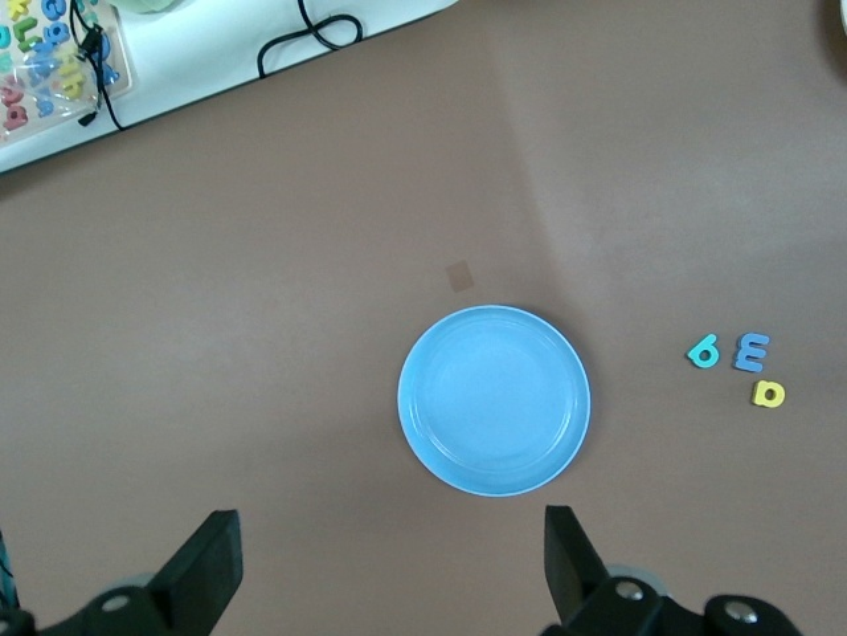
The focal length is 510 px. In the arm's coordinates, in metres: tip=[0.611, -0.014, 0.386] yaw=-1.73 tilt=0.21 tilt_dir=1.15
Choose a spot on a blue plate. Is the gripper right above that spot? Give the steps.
Blue plate: pixel (494, 400)
Going straight down, the gripper lands at: (494, 369)
Error right in the picture ≈ -0.001 m
Error up in the picture ≈ -0.033 m
Picture right, in the arm's axes = (cos(yaw), sin(yaw)) = (cos(-1.73), sin(-1.73)) = (-0.159, -0.987)
Picture up, in the arm's axes = (-sin(yaw), cos(yaw)) = (0.987, -0.159)
Move = error right × picture right + error up × picture up = -0.001 × (-0.159, -0.987) + (-0.033) × (0.987, -0.159) = (-0.032, 0.006) m
New position = tip + move = (0.611, -0.014) + (-0.032, 0.006) = (0.579, -0.008) m
Length of the move = √((-0.032)² + 0.006²) = 0.033 m
Lined up (within 0.02 m)? 0.033 ≥ 0.02, so no
